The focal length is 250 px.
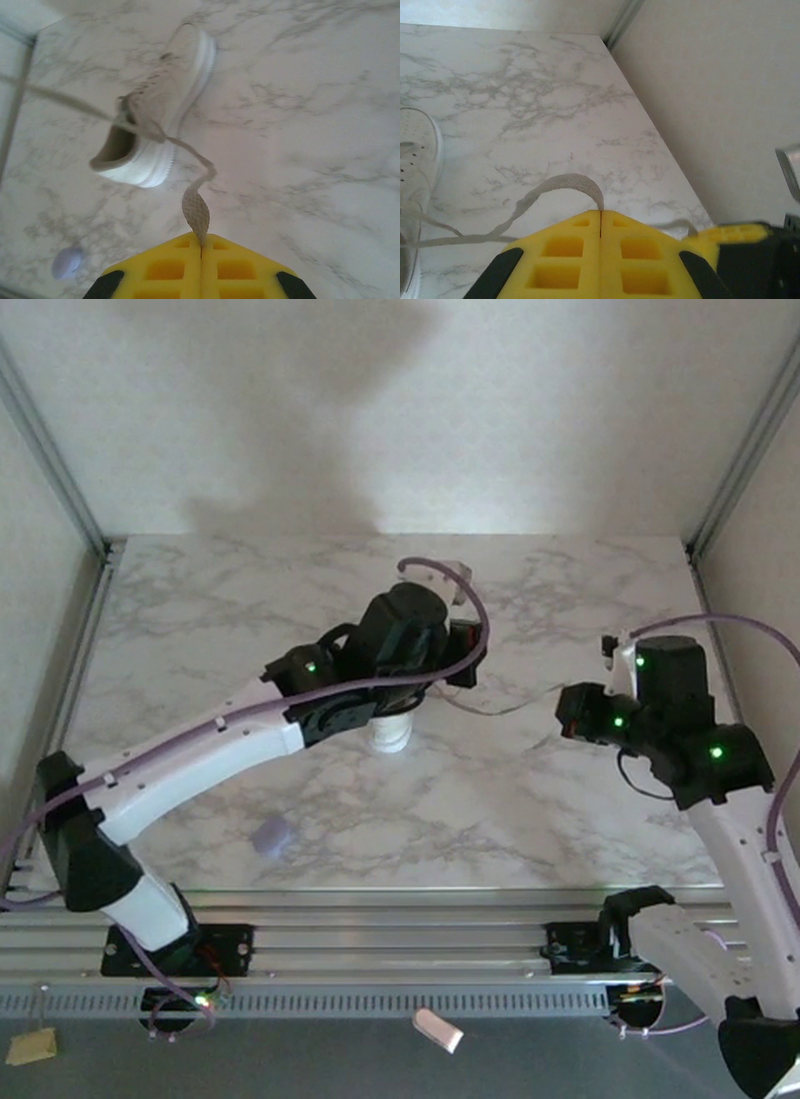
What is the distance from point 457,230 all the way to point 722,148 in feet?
1.852

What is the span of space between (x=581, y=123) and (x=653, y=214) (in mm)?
246

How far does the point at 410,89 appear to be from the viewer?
0.405 metres

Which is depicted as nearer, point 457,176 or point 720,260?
point 720,260

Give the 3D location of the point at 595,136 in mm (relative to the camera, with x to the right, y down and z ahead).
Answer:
(-8, -26, 540)

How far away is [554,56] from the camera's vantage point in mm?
604

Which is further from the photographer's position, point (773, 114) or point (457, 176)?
point (773, 114)

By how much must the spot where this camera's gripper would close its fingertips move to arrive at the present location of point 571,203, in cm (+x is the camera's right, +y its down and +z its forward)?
(-5.2, 6.9, 34.5)

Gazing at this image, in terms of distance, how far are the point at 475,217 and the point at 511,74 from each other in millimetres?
304

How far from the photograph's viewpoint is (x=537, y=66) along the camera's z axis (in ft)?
1.842

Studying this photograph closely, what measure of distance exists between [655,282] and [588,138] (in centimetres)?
47.2

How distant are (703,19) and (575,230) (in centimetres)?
62.2

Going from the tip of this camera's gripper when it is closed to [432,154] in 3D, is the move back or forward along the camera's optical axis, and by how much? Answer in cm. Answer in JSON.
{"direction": "forward", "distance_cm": 22.9}

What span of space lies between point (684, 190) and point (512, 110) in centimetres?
42.7

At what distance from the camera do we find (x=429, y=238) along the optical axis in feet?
1.061

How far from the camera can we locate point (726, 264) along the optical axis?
16.8 cm

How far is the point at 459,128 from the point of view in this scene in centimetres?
41.2

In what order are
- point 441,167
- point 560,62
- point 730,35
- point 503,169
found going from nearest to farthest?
point 441,167
point 503,169
point 730,35
point 560,62

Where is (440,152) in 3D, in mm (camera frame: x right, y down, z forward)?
(-227, 5, 346)

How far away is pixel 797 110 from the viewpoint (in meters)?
0.456

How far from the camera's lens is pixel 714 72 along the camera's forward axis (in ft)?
1.834

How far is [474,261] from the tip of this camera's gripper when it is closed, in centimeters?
32.0

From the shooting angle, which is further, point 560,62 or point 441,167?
point 560,62

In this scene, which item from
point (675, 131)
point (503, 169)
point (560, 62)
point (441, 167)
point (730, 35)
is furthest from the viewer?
point (675, 131)

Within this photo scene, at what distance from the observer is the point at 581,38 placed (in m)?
0.692

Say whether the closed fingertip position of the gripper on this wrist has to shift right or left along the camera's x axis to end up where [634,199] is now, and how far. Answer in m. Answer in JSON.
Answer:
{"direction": "right", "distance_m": 0.073}

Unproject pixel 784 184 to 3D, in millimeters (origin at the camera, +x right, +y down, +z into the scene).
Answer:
(383, 75, 501)
